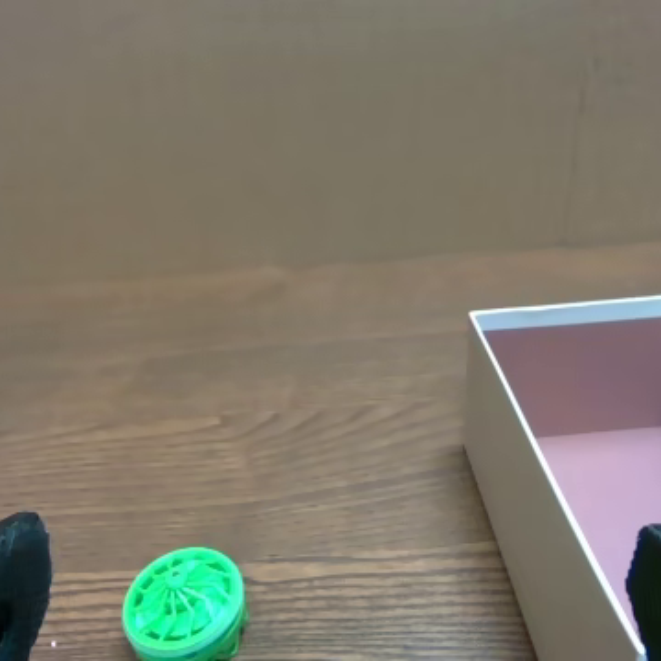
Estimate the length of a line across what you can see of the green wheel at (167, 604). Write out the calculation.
Real span ~ 5.3 cm
Opposite edges: (123, 604), (245, 604)
Span in the image = 245 - 123 = 122 px
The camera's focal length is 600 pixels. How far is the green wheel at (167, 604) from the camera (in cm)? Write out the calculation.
Depth = focal length * real span / span in the image = 600 * 5.3 / 122 = 26.1 cm
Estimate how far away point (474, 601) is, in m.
0.271
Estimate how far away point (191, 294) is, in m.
0.566
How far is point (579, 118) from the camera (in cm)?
54.6
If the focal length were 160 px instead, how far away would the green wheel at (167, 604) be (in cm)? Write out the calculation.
Depth = focal length * real span / span in the image = 160 * 5.3 / 122 = 7.0 cm
